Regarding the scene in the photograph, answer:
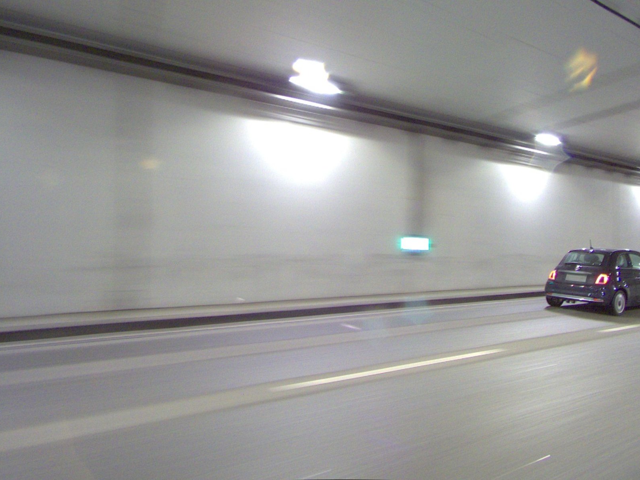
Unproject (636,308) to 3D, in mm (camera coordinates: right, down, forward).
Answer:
(7289, 1506, 8618)

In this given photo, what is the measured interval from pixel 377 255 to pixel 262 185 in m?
3.55

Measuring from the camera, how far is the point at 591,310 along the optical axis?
26.4ft

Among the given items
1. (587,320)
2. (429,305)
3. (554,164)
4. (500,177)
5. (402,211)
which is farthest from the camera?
(554,164)

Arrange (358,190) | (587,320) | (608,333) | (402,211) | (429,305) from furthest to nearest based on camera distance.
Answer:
(402,211), (358,190), (429,305), (587,320), (608,333)

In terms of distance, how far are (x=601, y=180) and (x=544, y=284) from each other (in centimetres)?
1019

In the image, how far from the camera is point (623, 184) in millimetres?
16392

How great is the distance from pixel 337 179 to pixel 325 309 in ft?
11.2

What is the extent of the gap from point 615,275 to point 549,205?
634cm

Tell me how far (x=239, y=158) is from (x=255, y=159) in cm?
37

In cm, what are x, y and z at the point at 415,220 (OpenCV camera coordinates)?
(275, -53, 1113)

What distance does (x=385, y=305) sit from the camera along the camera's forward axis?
866 cm

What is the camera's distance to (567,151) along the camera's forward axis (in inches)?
561

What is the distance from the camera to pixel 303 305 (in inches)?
317

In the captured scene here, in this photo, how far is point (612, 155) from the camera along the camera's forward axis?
52.2ft

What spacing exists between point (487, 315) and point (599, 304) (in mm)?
2731

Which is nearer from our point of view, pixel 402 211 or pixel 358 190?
pixel 358 190

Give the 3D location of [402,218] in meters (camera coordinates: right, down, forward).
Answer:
(2.31, -0.58, 10.89)

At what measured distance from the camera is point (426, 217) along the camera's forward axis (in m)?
11.3

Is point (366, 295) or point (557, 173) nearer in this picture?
point (366, 295)

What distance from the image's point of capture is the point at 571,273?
8.12 m

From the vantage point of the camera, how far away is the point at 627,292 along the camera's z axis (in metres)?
8.73
